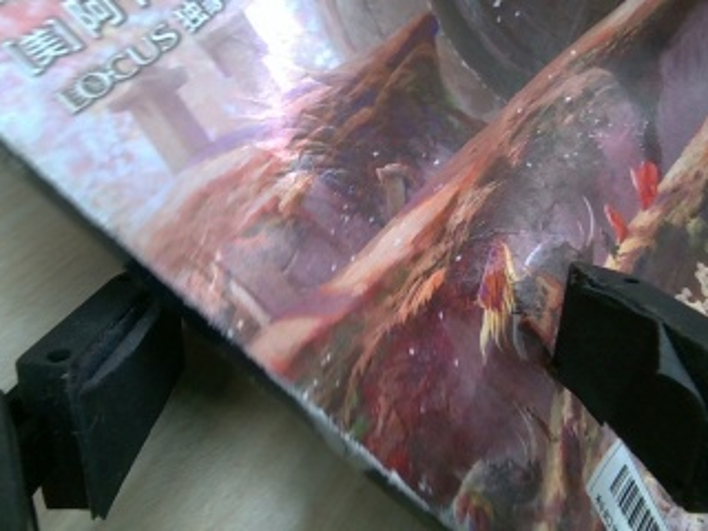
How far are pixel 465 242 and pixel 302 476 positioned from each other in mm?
59

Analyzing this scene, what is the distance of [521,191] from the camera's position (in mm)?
100

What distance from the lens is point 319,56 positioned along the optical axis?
8.7 cm

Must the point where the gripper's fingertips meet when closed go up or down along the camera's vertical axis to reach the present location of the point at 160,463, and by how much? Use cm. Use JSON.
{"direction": "down", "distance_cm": 3.1}

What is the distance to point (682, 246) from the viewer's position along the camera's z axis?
0.384 feet

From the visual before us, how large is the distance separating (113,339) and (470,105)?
0.08 m

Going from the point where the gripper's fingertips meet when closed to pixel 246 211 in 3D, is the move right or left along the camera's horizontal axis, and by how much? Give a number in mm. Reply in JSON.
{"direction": "left", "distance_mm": 20}

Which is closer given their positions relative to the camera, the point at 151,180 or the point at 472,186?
the point at 151,180

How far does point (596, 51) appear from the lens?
12.0cm

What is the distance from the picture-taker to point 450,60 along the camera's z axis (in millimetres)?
102

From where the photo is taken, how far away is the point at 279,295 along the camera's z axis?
0.239 ft

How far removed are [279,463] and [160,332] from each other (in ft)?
0.14

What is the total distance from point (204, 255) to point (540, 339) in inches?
2.52

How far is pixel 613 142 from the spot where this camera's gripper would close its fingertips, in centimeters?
6.7

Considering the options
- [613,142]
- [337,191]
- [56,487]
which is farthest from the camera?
[613,142]

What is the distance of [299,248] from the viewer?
2.98 inches

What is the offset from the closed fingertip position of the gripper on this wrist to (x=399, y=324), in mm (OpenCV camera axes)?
(4, 2, -34)

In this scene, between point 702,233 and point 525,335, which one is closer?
point 525,335

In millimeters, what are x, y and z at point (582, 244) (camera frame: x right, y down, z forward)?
(48, -4, 104)

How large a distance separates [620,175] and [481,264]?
0.157 ft

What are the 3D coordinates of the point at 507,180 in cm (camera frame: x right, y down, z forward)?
(3.1, -1.7, 9.9)

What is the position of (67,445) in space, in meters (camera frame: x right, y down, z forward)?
(-0.035, 0.022, 0.057)

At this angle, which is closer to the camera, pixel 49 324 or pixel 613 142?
pixel 49 324

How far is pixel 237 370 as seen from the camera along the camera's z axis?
0.10 meters

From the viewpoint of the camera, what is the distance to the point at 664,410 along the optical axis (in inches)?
2.68

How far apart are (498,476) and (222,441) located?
0.05m

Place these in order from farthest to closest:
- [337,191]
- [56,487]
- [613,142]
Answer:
[613,142], [337,191], [56,487]
